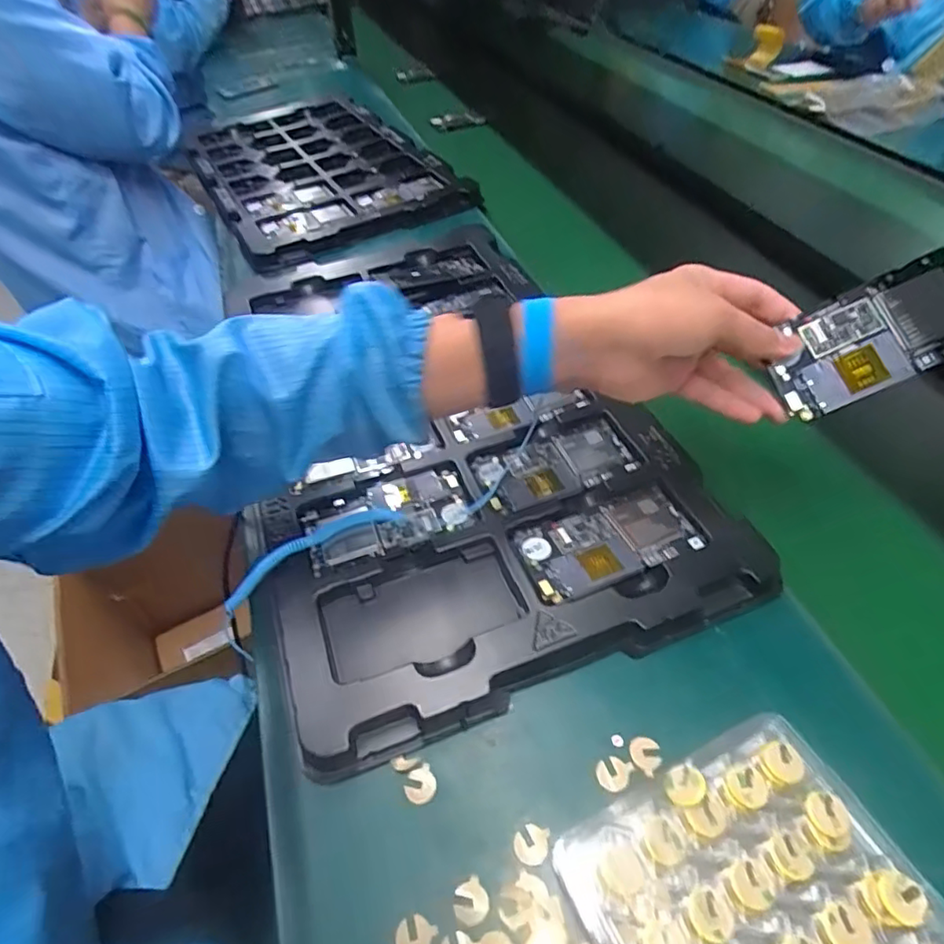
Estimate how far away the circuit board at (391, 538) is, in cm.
45.4
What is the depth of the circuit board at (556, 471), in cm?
47.7
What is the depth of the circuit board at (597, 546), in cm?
41.7
